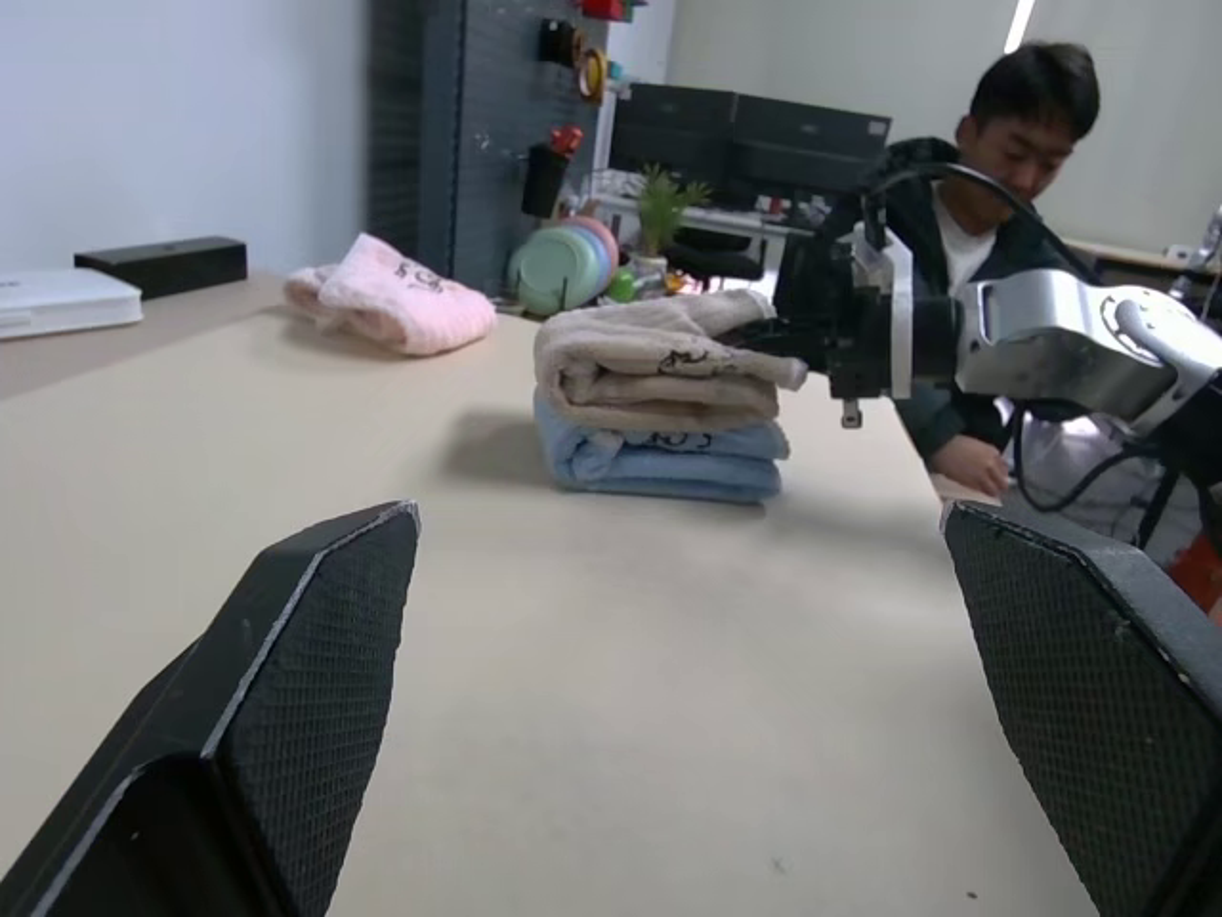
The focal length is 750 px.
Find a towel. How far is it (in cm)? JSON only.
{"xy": [638, 363], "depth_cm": 41.8}
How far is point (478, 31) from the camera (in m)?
1.097
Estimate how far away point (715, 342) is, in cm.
43.4
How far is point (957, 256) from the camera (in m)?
1.219
